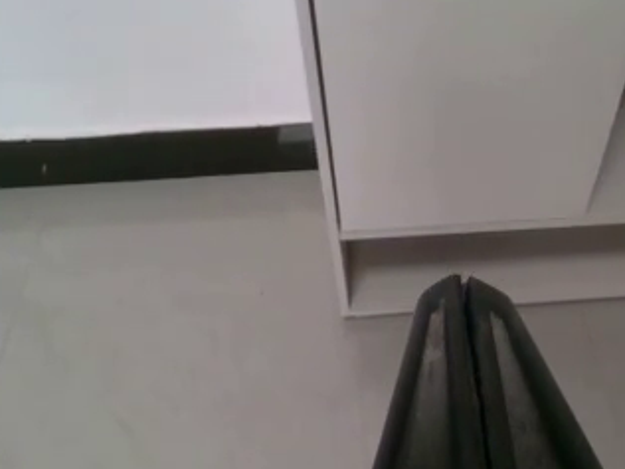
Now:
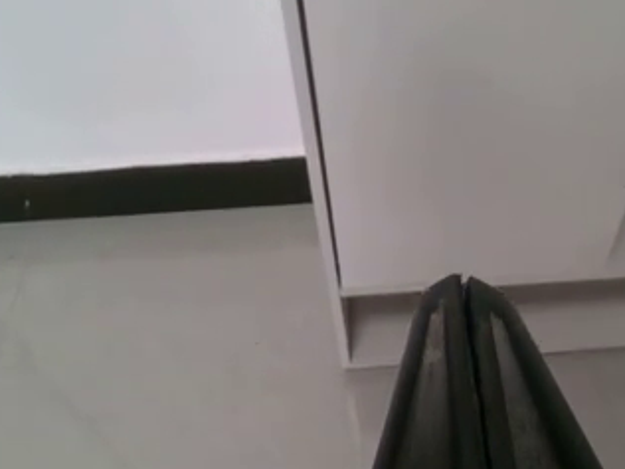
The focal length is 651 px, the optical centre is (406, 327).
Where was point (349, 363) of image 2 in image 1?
[348, 310]
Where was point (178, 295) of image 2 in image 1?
[188, 253]
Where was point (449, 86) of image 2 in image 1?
[440, 31]
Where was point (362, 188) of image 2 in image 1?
[362, 132]
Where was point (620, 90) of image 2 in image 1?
[593, 37]
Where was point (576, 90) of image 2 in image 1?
[554, 36]
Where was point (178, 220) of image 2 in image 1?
[187, 185]
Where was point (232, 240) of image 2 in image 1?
[238, 203]
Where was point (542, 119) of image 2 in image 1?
[524, 65]
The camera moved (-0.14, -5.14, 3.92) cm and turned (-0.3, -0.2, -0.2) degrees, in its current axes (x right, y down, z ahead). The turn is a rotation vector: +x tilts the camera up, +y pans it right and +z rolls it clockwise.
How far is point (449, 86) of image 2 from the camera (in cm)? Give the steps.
In image 1: (440, 31)
Lens distortion: small
Without the rotation = (440, 31) rotated by (0.3, 0.2, 0.2) degrees = (443, 27)
Shift in y = 27 - 86 = -59 px
Pixels from centre = 27 - 327 = -300 px
Depth = (focal length * move down - pixels from centre * move ahead) / shift = (651 * (-5.14) - (-300) * 3.92) / (-59) = (-3346.14 - (-1176)) / (-59) = -2170.14 / (-59) = 36.8 cm
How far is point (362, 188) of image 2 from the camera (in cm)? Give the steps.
In image 1: (362, 132)
Lens distortion: small
Without the rotation = (362, 132) rotated by (0.3, 0.2, 0.2) degrees = (365, 128)
Shift in y = 128 - 188 = -60 px
Pixels from centre = 128 - 327 = -199 px
Depth = (focal length * move down - pixels from centre * move ahead) / shift = (651 * (-5.14) - (-199) * 3.92) / (-60) = (-3346.14 - (-780.08)) / (-60) = -2566.06 / (-60) = 42.8 cm
